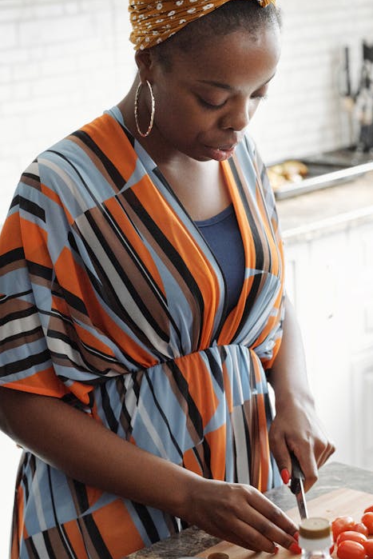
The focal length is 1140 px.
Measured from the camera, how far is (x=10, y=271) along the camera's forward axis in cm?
152

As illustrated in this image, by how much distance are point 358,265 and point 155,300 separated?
6.66 ft

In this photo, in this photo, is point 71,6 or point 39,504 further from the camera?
point 71,6

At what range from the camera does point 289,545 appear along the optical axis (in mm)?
1419

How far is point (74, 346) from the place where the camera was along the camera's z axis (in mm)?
1539

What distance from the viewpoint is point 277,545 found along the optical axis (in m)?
1.46

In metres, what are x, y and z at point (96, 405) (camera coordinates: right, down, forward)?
(-0.12, 0.17, 1.57)

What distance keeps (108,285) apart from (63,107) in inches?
75.4

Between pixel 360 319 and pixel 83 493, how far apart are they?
213cm

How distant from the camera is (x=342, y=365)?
3.55 metres

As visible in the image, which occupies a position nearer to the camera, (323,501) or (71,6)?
(323,501)

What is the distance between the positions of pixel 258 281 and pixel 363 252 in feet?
6.24

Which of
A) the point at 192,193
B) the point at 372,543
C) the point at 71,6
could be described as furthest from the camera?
the point at 71,6

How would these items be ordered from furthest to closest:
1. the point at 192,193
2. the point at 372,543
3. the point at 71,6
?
the point at 71,6, the point at 192,193, the point at 372,543

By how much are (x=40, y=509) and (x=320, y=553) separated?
66 cm

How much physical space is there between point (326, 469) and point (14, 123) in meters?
1.83

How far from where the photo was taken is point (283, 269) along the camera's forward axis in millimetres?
1757

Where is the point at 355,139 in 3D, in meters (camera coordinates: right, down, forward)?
(0.64, -0.53, 4.29)

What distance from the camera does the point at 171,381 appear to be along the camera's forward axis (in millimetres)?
1590

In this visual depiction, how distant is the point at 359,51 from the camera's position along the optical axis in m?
4.31

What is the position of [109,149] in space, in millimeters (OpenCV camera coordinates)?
(-109, -183, 1612)

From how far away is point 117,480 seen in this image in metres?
1.50
